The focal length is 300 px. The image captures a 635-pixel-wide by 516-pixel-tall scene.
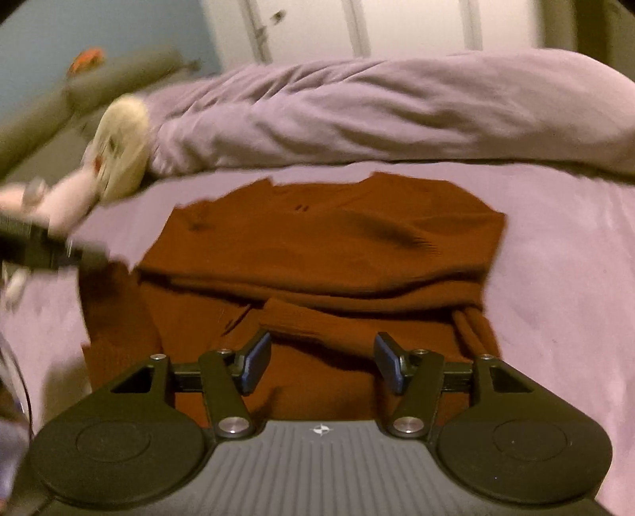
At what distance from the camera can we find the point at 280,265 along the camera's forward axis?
0.292 metres

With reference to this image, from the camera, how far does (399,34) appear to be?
147.9 centimetres

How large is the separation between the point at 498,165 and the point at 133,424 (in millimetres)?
477

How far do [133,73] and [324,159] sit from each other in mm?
1529

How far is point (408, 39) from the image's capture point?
1483mm

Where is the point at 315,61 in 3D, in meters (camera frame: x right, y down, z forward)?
(-0.016, -0.496, 0.584)

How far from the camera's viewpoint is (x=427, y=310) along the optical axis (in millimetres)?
222

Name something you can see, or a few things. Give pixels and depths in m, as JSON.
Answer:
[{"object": "cream plush toy", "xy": [119, 151], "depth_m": 0.560}]

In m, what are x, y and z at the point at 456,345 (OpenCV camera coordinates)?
(0.096, 0.055, 0.193)

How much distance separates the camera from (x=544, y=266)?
0.749 feet

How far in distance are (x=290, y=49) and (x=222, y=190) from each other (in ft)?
6.504

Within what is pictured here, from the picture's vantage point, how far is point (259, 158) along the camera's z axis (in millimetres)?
525

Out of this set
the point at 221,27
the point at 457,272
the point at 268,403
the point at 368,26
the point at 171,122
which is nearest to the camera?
the point at 268,403

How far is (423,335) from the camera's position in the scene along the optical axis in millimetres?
205

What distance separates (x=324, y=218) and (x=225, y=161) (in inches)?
13.99

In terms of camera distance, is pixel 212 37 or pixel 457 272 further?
pixel 212 37

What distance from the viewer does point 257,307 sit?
0.868 feet

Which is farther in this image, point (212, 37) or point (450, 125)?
point (212, 37)
